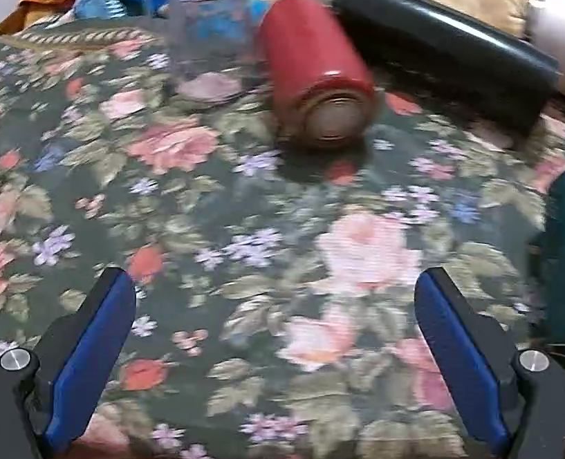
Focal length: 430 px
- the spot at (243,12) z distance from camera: 26.6 cm
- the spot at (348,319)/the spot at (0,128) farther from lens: the spot at (0,128)
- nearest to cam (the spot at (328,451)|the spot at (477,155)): the spot at (328,451)
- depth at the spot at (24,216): 23.2 cm
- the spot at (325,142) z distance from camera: 25.2 cm
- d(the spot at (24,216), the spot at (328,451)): 21.7 cm
